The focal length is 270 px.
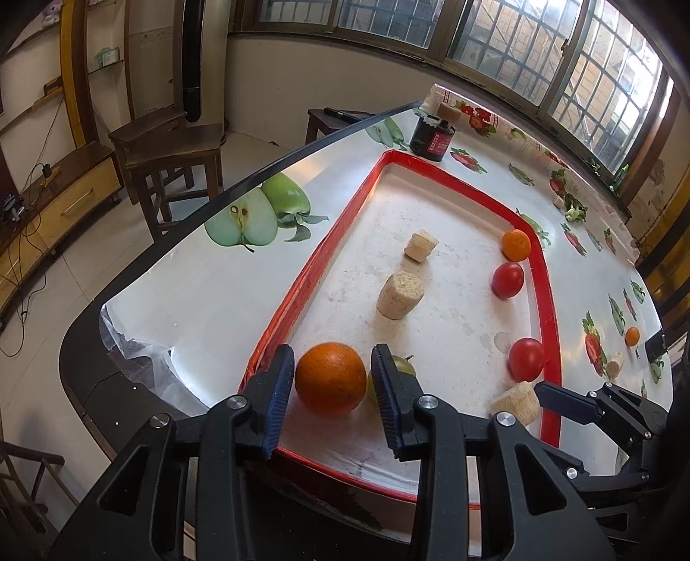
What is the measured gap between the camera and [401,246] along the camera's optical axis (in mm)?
218

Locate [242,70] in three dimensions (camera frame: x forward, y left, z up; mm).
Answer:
(1349, 630, 1492)

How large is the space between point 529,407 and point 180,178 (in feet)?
5.795

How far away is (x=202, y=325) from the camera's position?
5.64 inches

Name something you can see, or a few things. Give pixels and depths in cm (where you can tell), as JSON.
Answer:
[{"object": "large orange", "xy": [330, 378], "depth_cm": 9.6}, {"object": "red-rimmed tray", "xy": [311, 276], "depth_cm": 15.2}, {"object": "small green fruit", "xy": [403, 367]}]

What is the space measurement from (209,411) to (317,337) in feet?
0.299

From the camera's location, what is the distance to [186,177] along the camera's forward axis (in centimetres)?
127.8

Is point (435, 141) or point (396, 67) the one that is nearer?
point (435, 141)

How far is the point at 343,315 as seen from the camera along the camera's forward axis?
0.169 metres

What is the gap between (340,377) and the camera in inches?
3.81

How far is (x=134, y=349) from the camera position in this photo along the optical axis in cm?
10.6

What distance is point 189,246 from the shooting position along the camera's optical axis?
0.516 ft

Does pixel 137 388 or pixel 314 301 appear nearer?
pixel 137 388

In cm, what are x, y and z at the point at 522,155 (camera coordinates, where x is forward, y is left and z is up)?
(48.7, -48.4, 32.3)

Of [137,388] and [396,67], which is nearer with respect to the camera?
[137,388]

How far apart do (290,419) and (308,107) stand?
1755 mm

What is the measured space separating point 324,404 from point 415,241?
0.143 metres

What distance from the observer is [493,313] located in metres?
0.197
